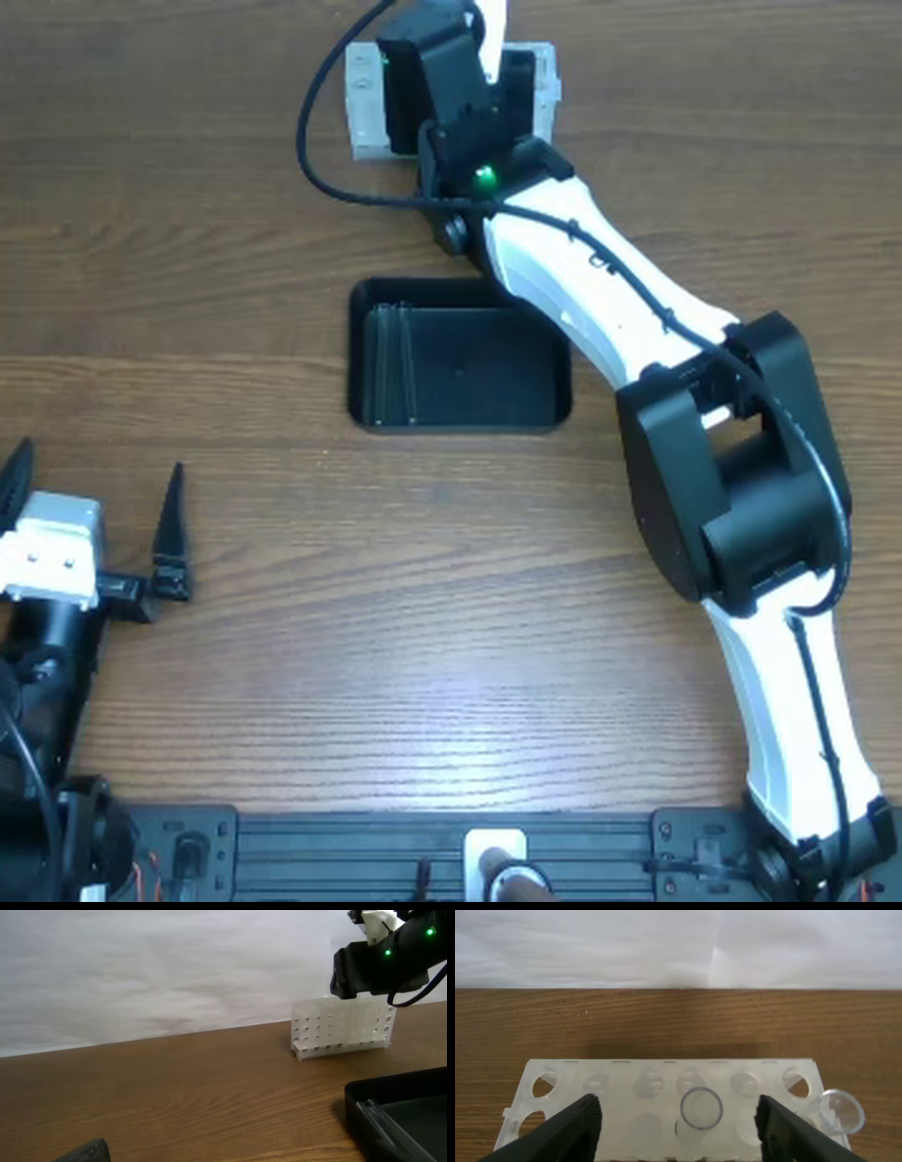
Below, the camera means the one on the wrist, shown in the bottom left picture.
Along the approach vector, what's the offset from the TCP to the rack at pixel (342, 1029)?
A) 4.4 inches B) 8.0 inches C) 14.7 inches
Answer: C
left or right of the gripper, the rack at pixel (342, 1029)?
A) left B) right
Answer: B
